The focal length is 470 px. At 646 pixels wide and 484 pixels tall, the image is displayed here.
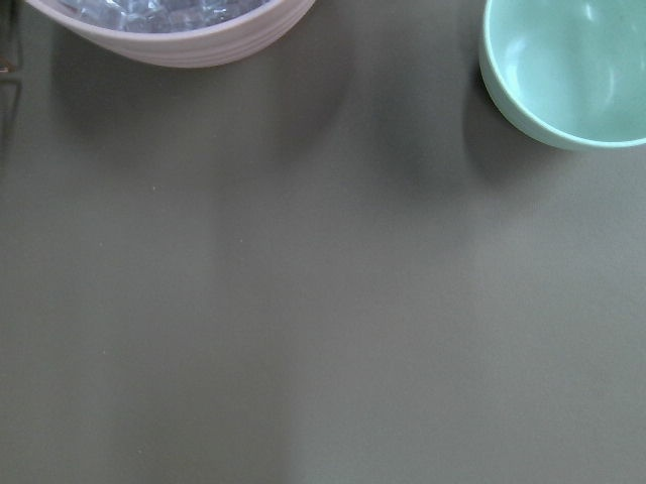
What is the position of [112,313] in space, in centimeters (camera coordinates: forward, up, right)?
(29.8, -4.6, -13.5)

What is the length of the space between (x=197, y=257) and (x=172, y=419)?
0.103 m

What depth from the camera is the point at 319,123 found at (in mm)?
311

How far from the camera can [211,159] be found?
0.308 metres

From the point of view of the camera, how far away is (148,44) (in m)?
0.226

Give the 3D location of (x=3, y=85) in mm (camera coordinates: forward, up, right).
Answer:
(312, 104, -215)

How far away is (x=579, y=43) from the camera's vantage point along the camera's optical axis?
31.0 centimetres

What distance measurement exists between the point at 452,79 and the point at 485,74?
38 millimetres

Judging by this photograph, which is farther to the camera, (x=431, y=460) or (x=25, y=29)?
(x=25, y=29)

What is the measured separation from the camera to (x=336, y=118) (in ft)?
1.023

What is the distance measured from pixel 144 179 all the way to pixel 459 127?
0.211m

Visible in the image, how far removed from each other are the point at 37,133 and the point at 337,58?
0.206 meters

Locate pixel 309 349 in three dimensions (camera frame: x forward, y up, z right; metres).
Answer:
(0.297, -0.069, -0.009)

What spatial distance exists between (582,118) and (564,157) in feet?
0.090

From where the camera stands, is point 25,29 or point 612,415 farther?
point 25,29

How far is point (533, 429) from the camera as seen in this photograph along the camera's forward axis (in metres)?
0.293

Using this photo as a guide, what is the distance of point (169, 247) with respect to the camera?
0.302 metres

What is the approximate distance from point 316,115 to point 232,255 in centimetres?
10.8

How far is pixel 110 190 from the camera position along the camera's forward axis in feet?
1.002

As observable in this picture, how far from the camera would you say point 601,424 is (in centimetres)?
29.3

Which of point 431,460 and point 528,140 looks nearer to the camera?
point 431,460
